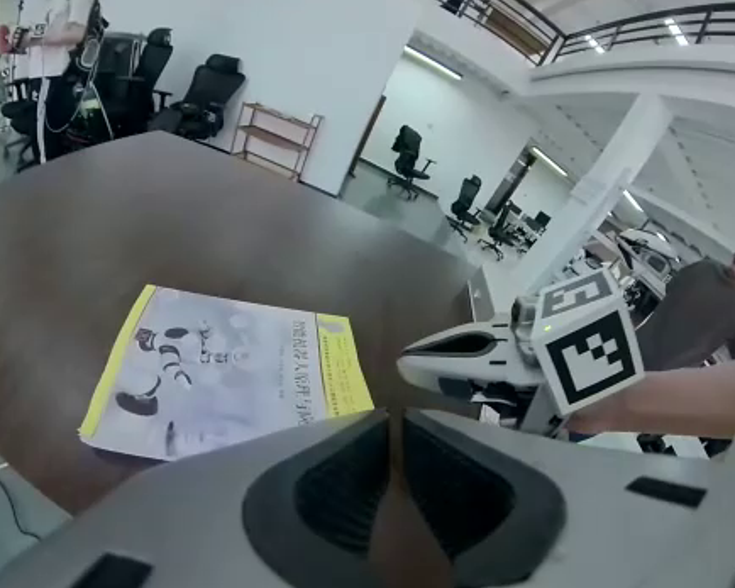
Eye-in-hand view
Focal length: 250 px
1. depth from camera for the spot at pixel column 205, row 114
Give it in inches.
Approximately 68.1 in.
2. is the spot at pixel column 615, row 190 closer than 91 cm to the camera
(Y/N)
N
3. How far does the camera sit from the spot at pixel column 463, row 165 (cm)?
Looks like 483.3 cm.
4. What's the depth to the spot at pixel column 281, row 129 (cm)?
Somewhere near 226.9 cm.
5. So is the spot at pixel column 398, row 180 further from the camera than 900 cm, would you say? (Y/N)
N
